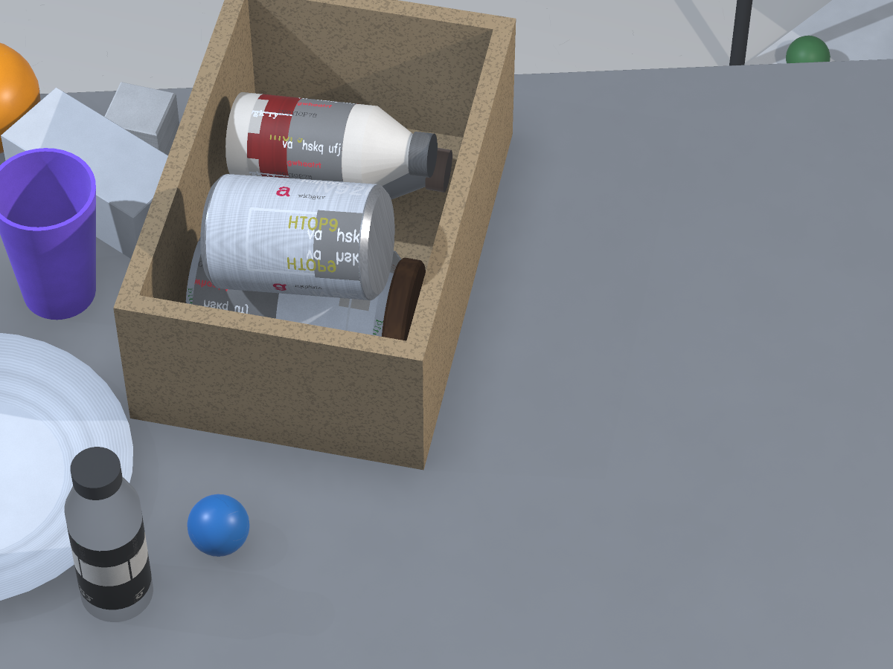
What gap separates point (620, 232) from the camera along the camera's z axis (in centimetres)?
196.3

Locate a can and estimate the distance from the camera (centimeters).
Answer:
(298,236), 175.9 centimeters

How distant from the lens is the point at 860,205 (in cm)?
197.8

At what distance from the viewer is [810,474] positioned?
1.839 meters

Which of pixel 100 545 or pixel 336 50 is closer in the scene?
pixel 100 545

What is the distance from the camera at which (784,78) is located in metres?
2.051

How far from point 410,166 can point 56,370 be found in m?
0.273

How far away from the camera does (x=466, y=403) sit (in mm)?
1873

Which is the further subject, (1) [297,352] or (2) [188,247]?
(2) [188,247]

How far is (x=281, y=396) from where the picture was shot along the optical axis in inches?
71.18

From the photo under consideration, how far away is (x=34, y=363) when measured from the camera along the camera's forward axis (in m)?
1.875

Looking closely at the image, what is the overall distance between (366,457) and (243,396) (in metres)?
0.092

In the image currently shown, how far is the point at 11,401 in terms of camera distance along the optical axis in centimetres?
186.8

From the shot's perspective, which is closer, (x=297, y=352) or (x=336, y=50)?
(x=297, y=352)

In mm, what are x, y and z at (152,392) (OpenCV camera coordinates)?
(-192, 38, 1835)

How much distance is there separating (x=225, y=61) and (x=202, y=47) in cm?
142.1

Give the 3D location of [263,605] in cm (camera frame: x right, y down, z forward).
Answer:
(-11.6, 17.2, 177.7)

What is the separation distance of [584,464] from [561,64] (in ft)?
4.955
